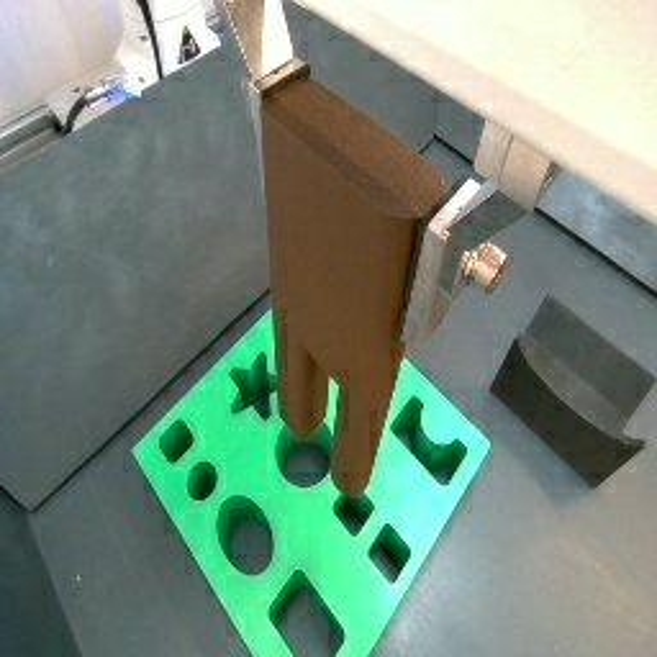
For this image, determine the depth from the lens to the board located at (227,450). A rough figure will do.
Depth: 14 inches.
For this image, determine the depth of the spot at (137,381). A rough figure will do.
Depth: 17 inches.
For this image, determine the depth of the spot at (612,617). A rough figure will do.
Depth: 13 inches.
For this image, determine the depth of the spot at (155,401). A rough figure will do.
Depth: 17 inches.
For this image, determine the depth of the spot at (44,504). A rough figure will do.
Depth: 15 inches.
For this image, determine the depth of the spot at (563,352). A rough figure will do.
Depth: 18 inches.
